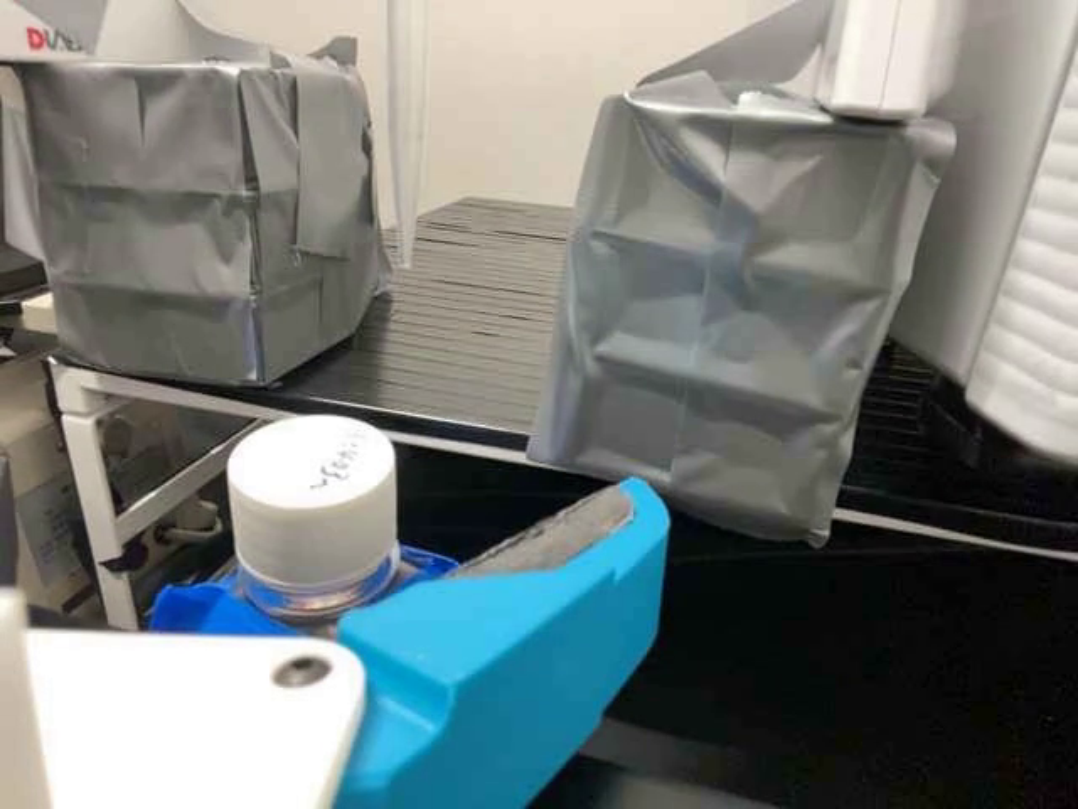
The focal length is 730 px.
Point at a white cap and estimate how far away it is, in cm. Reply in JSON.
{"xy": [312, 479], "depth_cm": 17.1}
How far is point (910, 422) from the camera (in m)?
0.295
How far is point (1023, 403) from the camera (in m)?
0.182
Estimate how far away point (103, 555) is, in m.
0.341
